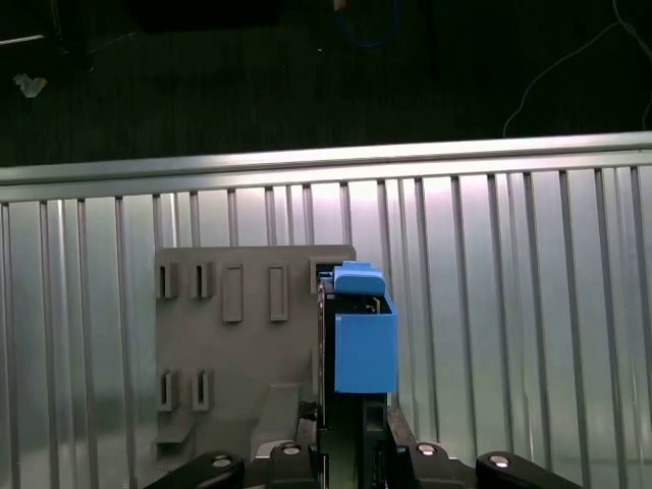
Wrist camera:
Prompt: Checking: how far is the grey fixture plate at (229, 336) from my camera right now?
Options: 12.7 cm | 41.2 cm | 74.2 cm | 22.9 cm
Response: 41.2 cm

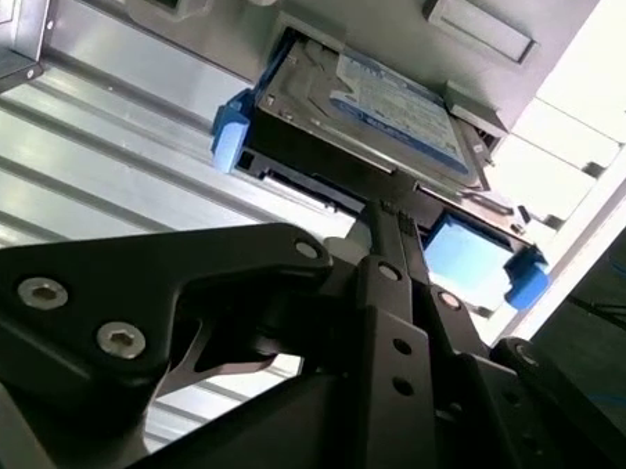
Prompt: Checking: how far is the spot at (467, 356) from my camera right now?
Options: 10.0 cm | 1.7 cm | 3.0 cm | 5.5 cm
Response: 10.0 cm

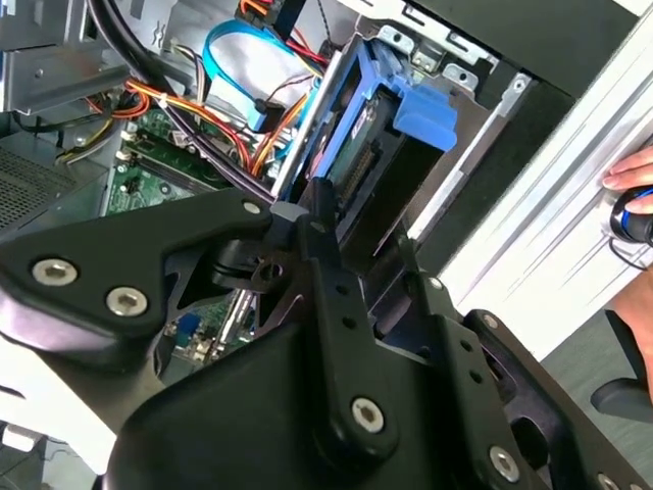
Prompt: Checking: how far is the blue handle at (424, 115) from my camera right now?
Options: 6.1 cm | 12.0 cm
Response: 12.0 cm

